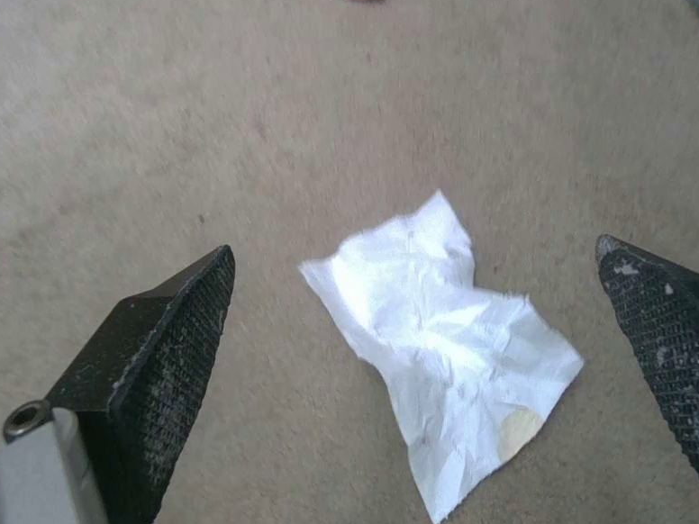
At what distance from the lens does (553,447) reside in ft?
0.775

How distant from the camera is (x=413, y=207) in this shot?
31.1cm

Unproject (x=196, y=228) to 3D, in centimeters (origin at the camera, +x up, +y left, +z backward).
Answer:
(1.8, 10.5, -31.3)

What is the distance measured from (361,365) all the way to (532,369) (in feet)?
0.328

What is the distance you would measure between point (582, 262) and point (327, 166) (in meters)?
0.188

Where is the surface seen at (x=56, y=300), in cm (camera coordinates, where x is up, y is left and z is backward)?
(-1.8, 18.8, -29.5)

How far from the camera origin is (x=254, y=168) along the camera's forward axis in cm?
33.7

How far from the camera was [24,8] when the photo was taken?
43.7 cm

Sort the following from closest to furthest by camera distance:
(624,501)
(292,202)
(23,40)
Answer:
(624,501) < (292,202) < (23,40)

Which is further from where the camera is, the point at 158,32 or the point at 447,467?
the point at 158,32

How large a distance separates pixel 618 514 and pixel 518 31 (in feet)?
1.010

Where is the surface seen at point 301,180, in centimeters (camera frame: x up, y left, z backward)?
(4.6, 3.5, -32.9)

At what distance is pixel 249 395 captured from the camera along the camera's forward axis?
258 millimetres

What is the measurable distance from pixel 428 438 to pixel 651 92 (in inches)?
11.55

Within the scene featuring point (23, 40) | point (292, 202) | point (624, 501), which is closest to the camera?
point (624, 501)

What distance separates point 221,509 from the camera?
23.4 centimetres

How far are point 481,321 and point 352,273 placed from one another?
8.4cm

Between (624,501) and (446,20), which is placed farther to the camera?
(446,20)

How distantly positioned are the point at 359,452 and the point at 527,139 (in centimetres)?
22.1

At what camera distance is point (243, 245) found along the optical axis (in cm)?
30.5

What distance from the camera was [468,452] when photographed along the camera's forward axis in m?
0.236

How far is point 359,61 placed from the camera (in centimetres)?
38.4
